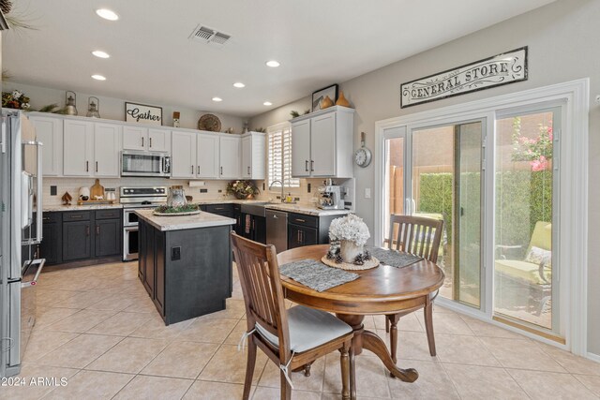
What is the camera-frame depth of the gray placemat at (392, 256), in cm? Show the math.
Edge pixels: (368, 247), (422, 260)
Actual size across the view ≈ 38.6 cm
Apparent size = sqrt((422 - 368)^2 + (260 - 247)^2) = 56 px
Focal length ≈ 300 px
Distance from the camera = focal length * actual size / apparent size = 300 * 38.6 / 56 = 206.8 cm
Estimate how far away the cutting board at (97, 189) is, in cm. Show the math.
Edge pixels: (97, 178), (97, 200)
Actual size across the view ≈ 37.8 cm
Apparent size = 200 - 178 = 22 px
Distance from the camera = focal length * actual size / apparent size = 300 * 37.8 / 22 = 515.5 cm
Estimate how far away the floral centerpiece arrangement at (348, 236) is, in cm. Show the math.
Edge pixels: (352, 213), (352, 264)
Actual size across the view ≈ 33.0 cm
Apparent size = 264 - 213 = 51 px
Distance from the camera = focal length * actual size / apparent size = 300 * 33.0 / 51 = 194.1 cm
